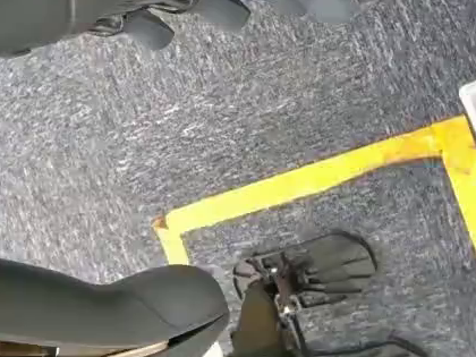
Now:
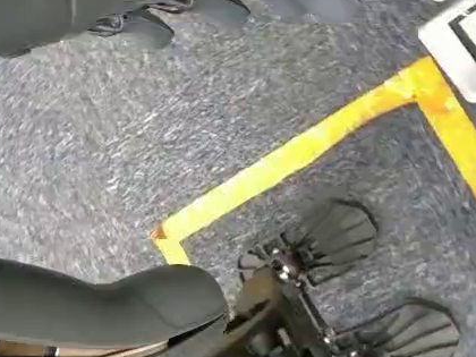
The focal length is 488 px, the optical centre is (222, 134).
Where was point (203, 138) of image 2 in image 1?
[221, 143]
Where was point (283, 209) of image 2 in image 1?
[288, 227]
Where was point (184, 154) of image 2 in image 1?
[199, 153]
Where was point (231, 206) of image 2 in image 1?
[237, 213]
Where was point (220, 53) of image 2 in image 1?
[254, 63]
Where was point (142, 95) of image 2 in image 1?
[167, 87]
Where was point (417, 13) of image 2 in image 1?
[462, 70]
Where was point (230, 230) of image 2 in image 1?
[231, 235]
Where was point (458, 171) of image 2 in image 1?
[467, 232]
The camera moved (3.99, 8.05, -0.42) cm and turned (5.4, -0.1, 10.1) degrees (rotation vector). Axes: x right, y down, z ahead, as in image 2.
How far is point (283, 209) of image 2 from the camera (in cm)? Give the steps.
Match in image 1: (288, 227)
Lens distortion: small
With the camera's turn undone = (288, 227) rotated by (-5.4, 0.1, -10.1) degrees = (310, 262)
Disparity in y = 262 - 209 = 53 px
Pixels from centre = 262 - 134 = 128 px
Depth = (focal length × move down - pixels from centre × move ahead) / disparity = (488 × 8.05 - 128 × (-0.42)) / 53 = (3928.4 - (-53.76)) / 53 = 3982.16 / 53 = 75.1 cm
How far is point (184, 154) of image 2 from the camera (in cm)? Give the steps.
Match in image 1: (199, 153)
Lens distortion: small
With the camera's turn undone = (199, 153) rotated by (-5.4, 0.1, -10.1) degrees = (207, 203)
Disparity in y = 203 - 154 = 49 px
Pixels from centre = 203 - 134 = 69 px
Depth = (focal length × move down - pixels from centre × move ahead) / disparity = (488 × 8.05 - 69 × (-0.42)) / 49 = (3928.4 - (-28.98)) / 49 = 3957.38 / 49 = 80.8 cm
